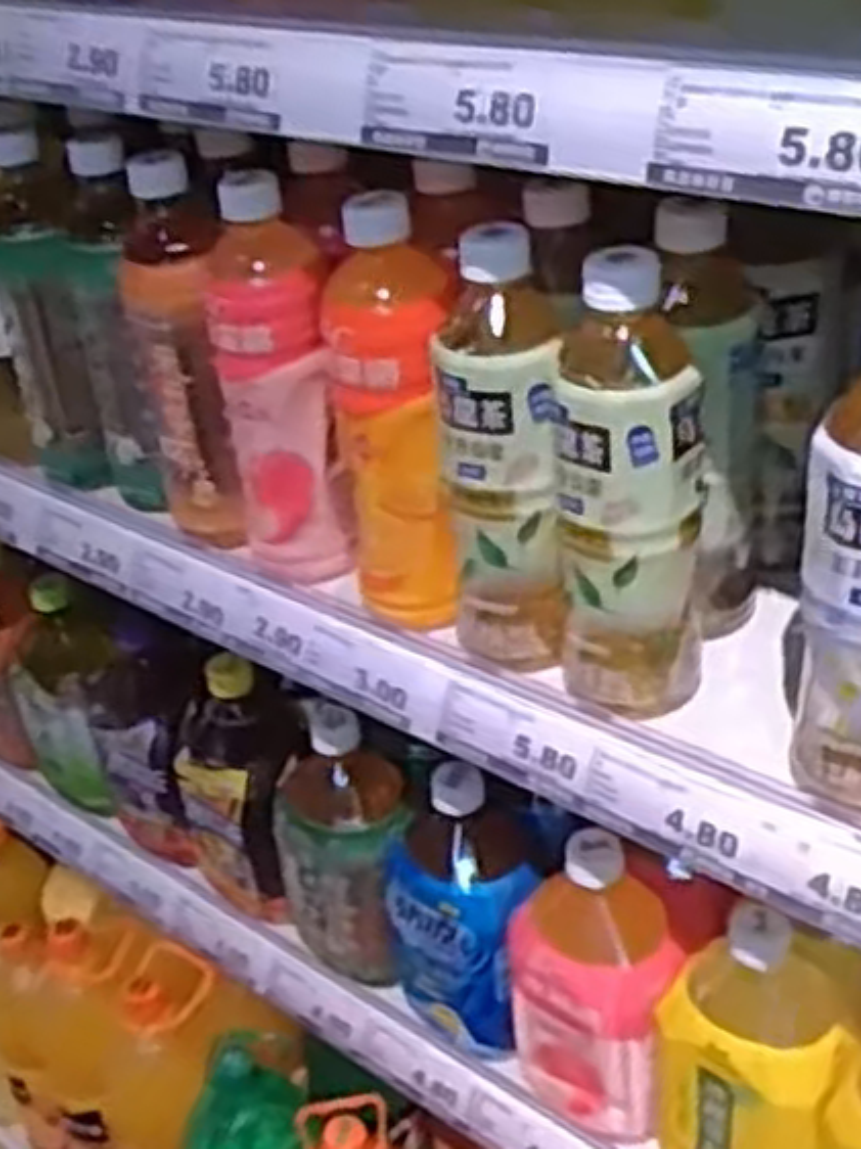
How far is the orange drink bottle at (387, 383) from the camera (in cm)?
67.2
